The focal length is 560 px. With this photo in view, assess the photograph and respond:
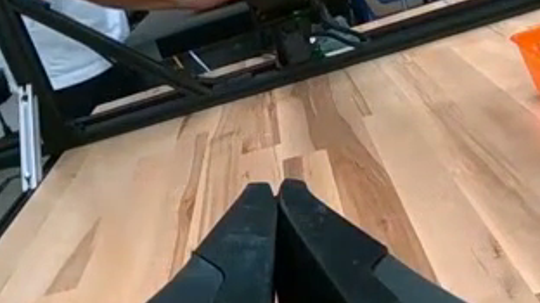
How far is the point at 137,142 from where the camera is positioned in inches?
29.11

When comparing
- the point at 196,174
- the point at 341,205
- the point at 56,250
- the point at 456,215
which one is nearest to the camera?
the point at 456,215

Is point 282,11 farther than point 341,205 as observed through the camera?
Yes

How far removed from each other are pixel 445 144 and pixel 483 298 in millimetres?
192

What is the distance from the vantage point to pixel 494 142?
479 millimetres

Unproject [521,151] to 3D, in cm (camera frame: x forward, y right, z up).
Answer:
(45.6, 19.5, 0.1)

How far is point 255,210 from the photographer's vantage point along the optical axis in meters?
0.091

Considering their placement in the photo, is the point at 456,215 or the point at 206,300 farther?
the point at 456,215

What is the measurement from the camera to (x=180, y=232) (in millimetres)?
496

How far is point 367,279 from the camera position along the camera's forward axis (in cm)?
7.0

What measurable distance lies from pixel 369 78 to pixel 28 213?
431 mm

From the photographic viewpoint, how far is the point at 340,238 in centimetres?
8.1

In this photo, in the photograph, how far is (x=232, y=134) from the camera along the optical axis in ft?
2.186

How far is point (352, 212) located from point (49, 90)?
1.664 ft

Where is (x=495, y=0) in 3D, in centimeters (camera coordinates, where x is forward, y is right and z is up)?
(77.8, 30.5, 20.6)

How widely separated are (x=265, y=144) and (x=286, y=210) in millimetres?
521

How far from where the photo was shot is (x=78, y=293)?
0.454 meters

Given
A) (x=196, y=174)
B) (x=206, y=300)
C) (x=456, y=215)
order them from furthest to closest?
(x=196, y=174) → (x=456, y=215) → (x=206, y=300)

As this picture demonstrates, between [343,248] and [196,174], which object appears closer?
[343,248]

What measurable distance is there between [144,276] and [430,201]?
0.228 metres

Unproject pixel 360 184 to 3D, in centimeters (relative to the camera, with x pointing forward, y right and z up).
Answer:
(48.3, 7.5, -2.7)

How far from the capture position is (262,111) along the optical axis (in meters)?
0.703
